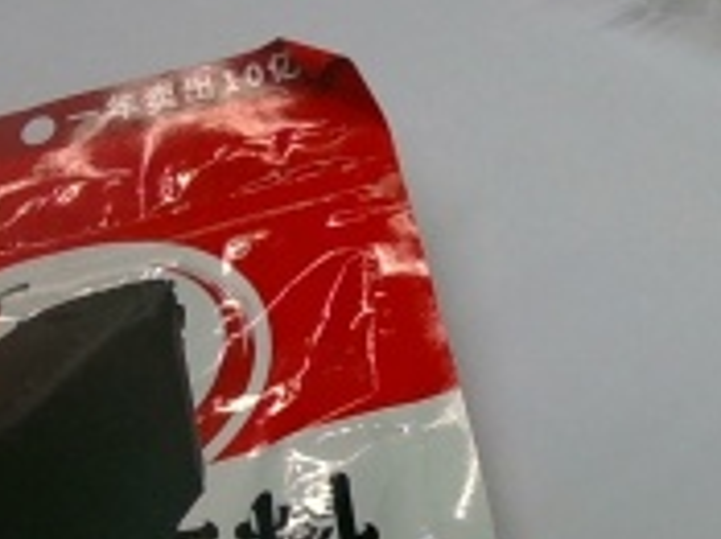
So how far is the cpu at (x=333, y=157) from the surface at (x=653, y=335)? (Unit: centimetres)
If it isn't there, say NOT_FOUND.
NOT_FOUND

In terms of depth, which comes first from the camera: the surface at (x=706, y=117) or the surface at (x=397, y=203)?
The surface at (x=397, y=203)

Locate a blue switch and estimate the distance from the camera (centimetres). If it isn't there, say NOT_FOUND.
NOT_FOUND

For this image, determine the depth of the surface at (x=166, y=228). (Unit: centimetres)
21.7 cm

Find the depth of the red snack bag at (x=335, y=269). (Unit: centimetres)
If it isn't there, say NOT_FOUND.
20.1 cm

